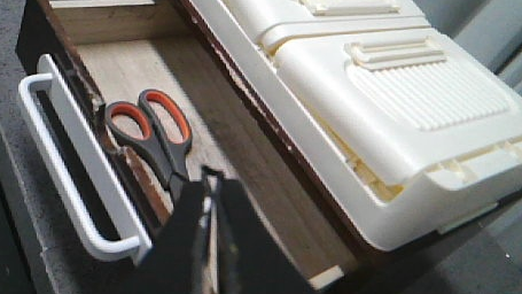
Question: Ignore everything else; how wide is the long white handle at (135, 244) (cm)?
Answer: Approx. 3.8cm

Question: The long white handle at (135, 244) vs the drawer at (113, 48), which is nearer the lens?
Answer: The long white handle

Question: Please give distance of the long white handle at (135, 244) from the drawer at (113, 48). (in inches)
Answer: Approx. 9.5in

